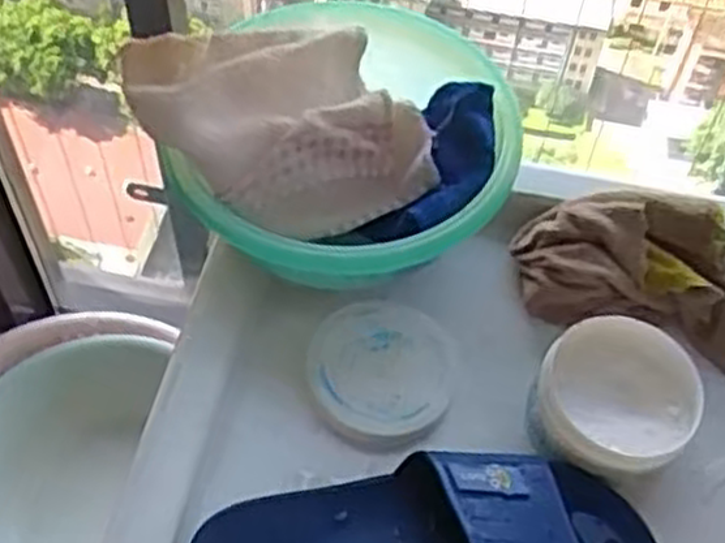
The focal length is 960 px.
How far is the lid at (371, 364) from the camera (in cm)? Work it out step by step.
Edge pixels: (304, 369), (455, 369)
True size: about 9.7 cm
Apparent size = 455 - 304 = 151 px
Distance from the camera = focal length * true size / apparent size = 960 * 9.7 / 151 = 61.7 cm
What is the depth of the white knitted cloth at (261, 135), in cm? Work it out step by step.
Edge pixels: (143, 128), (429, 128)
True size: about 18.1 cm
Apparent size = 429 - 143 = 286 px
Distance from the camera = focal length * true size / apparent size = 960 * 18.1 / 286 = 60.8 cm
